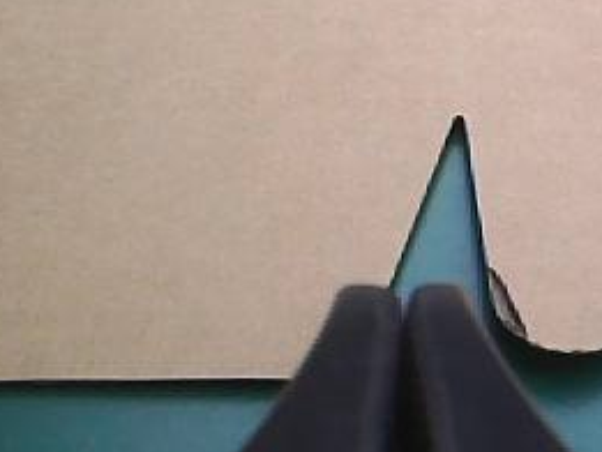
Prompt: Work out how far the point at (310, 448) is from the point at (271, 211). Answer in cm.
Response: Roughly 26.3 centimeters

Prompt: distance camera the point at (307, 26)
Answer in cm.
Response: Roughly 40.5 centimeters

Prompt: what depth is the point at (471, 197) at
Answer in cm.
Response: Roughly 35.4 centimeters

Prompt: From the camera, how far is the point at (271, 211)? Answer in cm.
Response: Roughly 35.0 centimeters

Prompt: Distance between the point at (12, 74) and the point at (471, 197) please
Answer in cm.
Response: Roughly 15.9 centimeters

Prompt: How far would I have to move to get from the point at (545, 31) to the point at (307, 26) in a straight line? Answer in cm.
Response: Roughly 8.6 centimeters

Prompt: Verify: the point at (374, 144) has smaller depth from the camera than the point at (310, 448). Answer yes or no.
Response: No

Prompt: Range to the point at (12, 74)? Answer in cm.
Response: Roughly 38.9 centimeters

